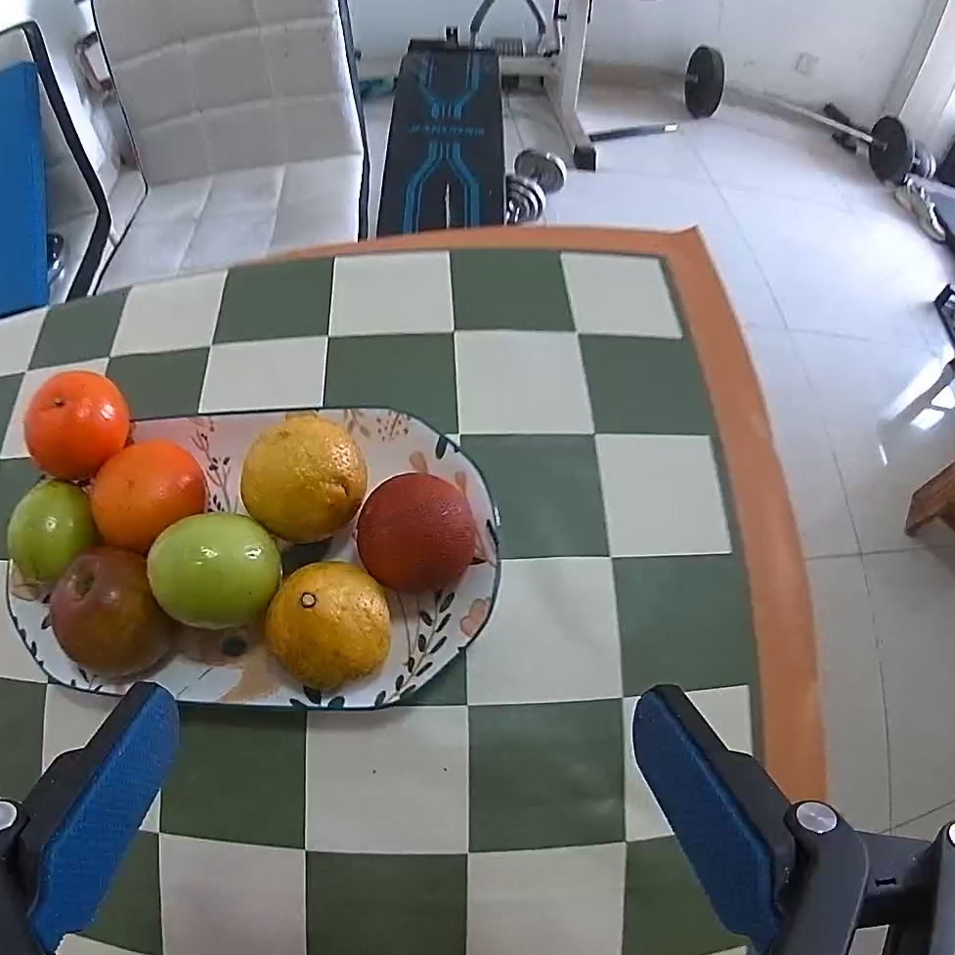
[request] If the dark red fruit at <415, 531> is going to bump into the red apple by moving sideways, it has to move which way in the picture, left or right?
[A] right
[B] left
[reply] B
[request] In a left-right mirrored copy of the photo, which side of the dark red fruit at <415, 531> is the red apple on, right or left?
[A] left
[B] right
[reply] B
